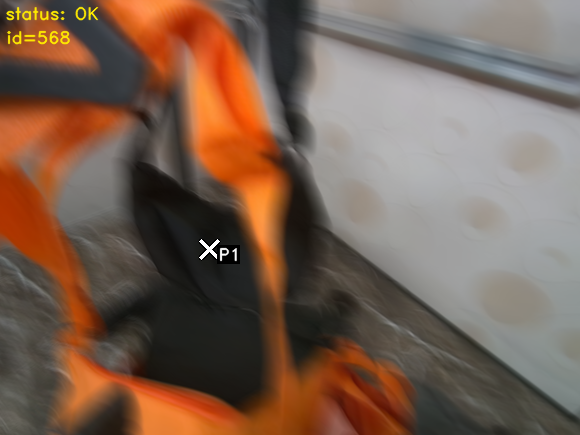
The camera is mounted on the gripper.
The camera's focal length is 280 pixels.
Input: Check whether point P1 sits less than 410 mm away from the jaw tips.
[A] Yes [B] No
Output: A
